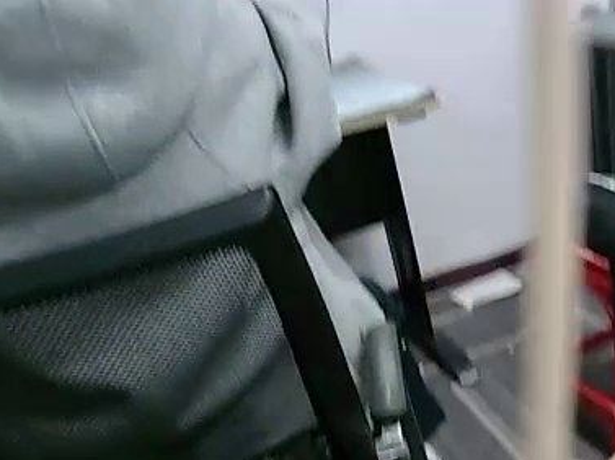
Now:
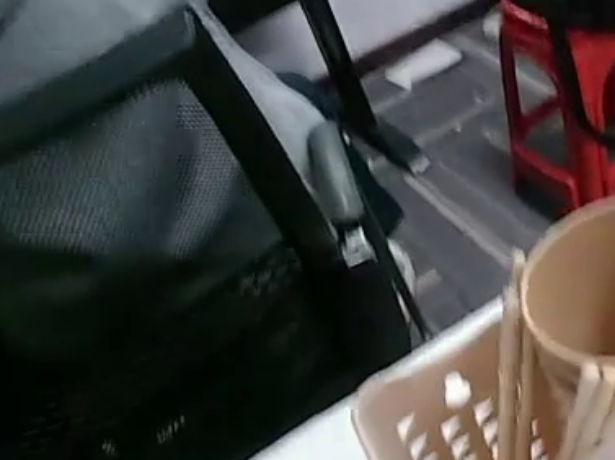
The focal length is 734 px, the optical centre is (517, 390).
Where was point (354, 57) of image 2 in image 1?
[424, 277]
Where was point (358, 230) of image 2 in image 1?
[396, 426]
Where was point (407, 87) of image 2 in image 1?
[467, 307]
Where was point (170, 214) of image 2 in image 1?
[206, 383]
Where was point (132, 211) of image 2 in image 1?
[167, 374]
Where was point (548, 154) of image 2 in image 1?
[595, 381]
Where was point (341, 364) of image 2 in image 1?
out of view
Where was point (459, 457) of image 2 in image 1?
out of view
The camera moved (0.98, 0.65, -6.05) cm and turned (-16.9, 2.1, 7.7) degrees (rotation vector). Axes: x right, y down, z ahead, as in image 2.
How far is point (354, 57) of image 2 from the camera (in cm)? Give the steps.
Same point in image 1: (424, 277)
Lens distortion: small
Without the rotation = (424, 277) rotated by (16.9, -2.1, -7.7) degrees = (355, 54)
Parallax in y = 54 − 57 = -3 px, too small to triangulate
Depth by eye ≈ 214.9 cm
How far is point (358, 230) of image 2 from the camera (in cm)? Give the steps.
Same point in image 1: (396, 426)
Lens distortion: small
Without the rotation = (396, 426) rotated by (16.9, -2.1, -7.7) degrees = (356, 225)
Parallax in y = 225 − 230 = -5 px, too small to triangulate
Depth by eye ≈ 78.8 cm
